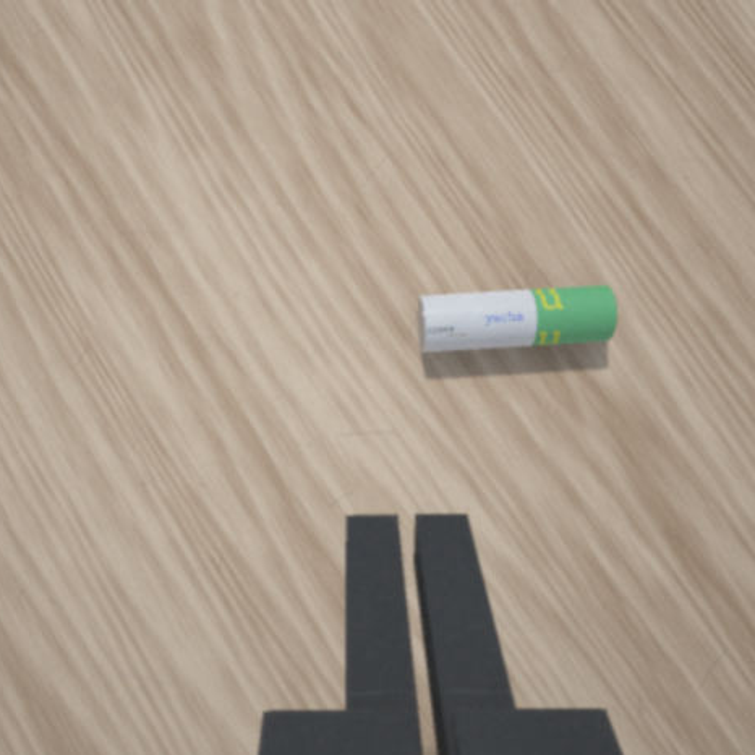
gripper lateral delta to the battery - Right by 1.9 inches.
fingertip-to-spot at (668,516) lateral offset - Right by 4.3 inches.
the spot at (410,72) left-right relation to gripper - Right.
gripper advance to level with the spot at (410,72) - 7.8 inches.
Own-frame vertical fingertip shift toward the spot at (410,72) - Up.
